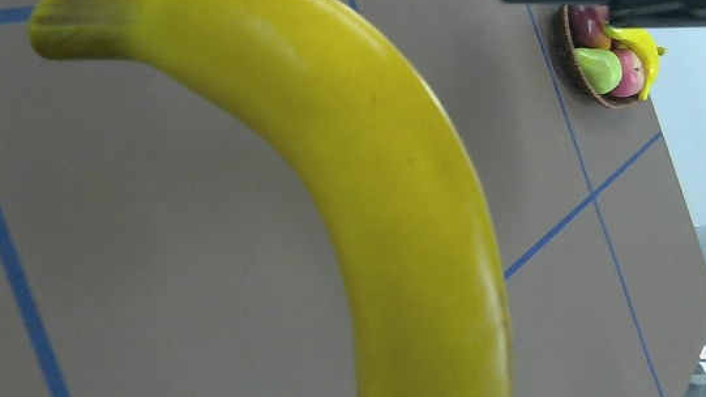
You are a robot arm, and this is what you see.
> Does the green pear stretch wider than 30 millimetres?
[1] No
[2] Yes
[2]
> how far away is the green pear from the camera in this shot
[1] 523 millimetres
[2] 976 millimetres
[2]
